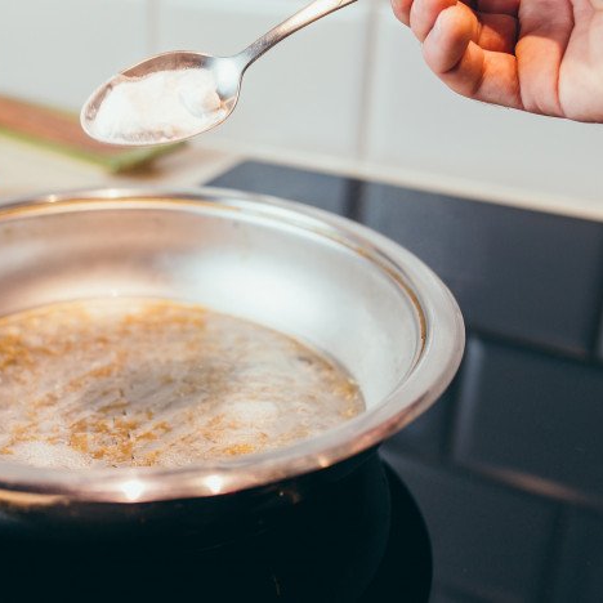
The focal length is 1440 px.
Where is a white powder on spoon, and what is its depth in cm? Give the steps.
Pixel: (159, 107)
Endpoints: (92, 123), (218, 94)
Size in pixels = √((218 - 92)² + (123 - 94)²) = 129 px
Actual size ≈ 5.4 cm
Depth = focal length · actual size / size in pixels = 1440 · 5.4 / 129 = 60.3 cm
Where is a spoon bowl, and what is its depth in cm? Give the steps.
Pixel: (164, 111)
Endpoints: (80, 115), (240, 77)
Size in pixels = √((240 - 80)² + (115 - 77)²) = 164 px
Actual size ≈ 6.9 cm
Depth = focal length · actual size / size in pixels = 1440 · 6.9 / 164 = 60.6 cm
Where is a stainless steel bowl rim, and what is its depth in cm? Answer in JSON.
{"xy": [120, 482], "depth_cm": 45.1}
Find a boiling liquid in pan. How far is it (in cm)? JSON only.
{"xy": [124, 388], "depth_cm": 59.3}
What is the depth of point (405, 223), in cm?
74.5
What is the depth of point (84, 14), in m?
0.881
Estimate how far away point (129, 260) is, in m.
0.671
